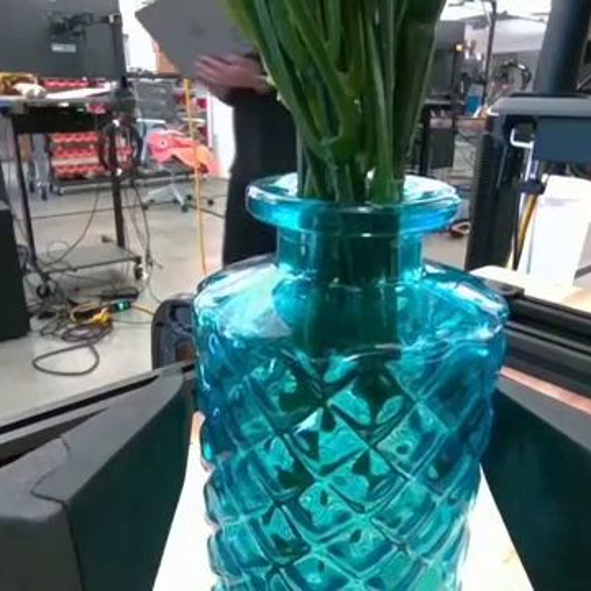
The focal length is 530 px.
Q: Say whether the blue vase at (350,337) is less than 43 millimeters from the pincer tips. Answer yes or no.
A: Yes
